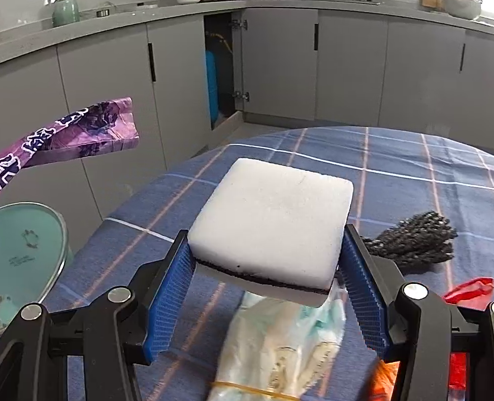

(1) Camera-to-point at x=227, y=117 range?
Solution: 179.2 cm
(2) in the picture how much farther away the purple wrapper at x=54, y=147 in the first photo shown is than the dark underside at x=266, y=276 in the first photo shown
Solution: 7.2 cm
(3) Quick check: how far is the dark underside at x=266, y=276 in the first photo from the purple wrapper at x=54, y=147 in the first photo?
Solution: 16.3 cm
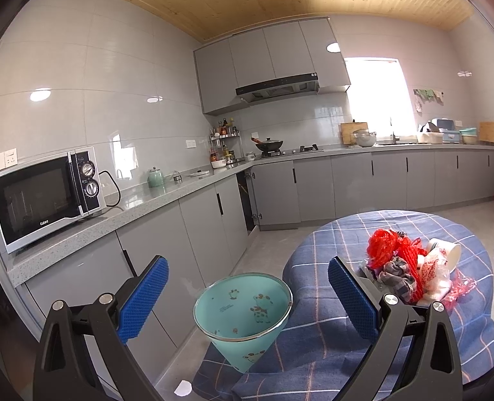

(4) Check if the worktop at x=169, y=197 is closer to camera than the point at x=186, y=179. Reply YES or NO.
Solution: YES
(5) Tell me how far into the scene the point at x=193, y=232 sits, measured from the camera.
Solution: 101.1 cm
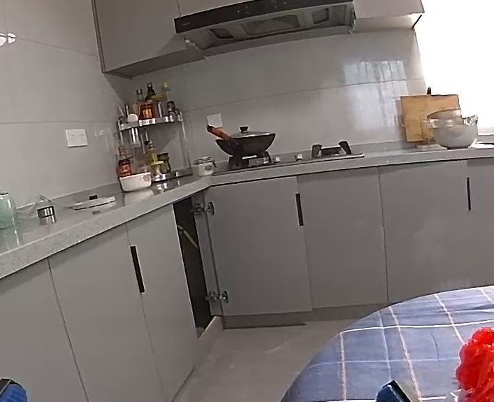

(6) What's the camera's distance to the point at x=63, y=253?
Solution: 92.2 cm
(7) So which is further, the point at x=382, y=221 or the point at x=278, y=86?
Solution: the point at x=278, y=86
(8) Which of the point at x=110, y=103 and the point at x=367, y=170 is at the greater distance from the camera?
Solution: the point at x=110, y=103
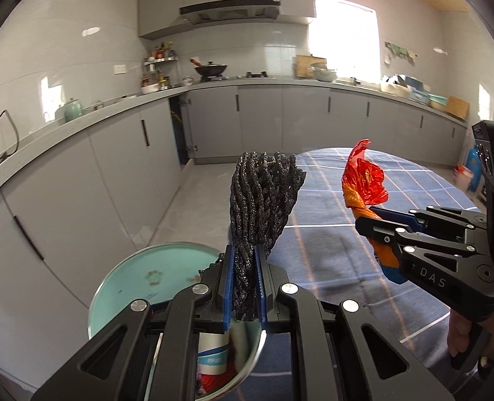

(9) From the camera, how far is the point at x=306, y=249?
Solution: 22.6 cm
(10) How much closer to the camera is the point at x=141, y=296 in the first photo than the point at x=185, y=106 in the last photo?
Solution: 147.6 cm
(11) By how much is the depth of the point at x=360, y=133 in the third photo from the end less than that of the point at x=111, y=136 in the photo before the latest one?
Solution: 60.3 cm
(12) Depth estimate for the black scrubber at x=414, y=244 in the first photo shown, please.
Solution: 22.1 cm
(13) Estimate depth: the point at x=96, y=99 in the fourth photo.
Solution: 100.5 cm
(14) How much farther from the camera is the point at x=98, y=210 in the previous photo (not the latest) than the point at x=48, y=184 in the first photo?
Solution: 56.1 cm
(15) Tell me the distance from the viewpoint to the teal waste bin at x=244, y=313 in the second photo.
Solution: 49.8 cm
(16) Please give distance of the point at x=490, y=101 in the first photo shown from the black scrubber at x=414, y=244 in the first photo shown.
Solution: 165.3 cm
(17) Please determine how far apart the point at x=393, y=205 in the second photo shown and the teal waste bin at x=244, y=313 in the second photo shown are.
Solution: 195.4 cm
